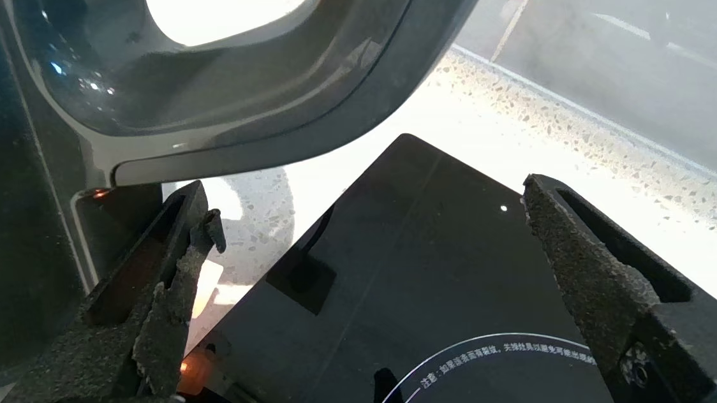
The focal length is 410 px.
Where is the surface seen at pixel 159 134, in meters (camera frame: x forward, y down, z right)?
(0.064, -0.011, -0.032)

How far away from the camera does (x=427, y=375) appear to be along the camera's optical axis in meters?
0.160

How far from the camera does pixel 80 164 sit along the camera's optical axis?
73 mm

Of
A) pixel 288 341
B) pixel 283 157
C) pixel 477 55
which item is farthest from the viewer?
pixel 477 55

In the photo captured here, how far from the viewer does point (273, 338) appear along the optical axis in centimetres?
15.4

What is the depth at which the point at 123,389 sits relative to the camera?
0.200ft

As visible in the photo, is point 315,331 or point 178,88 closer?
point 178,88

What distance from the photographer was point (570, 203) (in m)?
0.106

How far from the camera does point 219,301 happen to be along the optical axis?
0.526ft

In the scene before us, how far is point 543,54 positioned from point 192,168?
299 mm

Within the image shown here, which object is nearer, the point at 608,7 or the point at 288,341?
the point at 288,341

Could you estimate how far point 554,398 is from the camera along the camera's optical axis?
0.167 meters

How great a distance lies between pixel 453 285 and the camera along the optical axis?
0.194 meters

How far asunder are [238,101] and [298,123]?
0.010m

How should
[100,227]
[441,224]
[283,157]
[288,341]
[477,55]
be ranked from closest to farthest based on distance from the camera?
[283,157] < [100,227] < [288,341] < [441,224] < [477,55]

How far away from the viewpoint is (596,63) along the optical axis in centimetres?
28.7

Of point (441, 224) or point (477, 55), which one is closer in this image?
point (441, 224)

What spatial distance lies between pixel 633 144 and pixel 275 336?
0.283 meters

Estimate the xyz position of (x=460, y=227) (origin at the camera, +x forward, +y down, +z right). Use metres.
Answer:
(0.222, 0.014, 0.054)

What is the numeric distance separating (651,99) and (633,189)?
0.203ft

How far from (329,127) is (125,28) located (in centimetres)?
4.6

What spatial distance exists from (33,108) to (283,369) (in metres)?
0.114

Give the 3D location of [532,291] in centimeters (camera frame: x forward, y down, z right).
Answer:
(20.4, 4.4, 8.5)
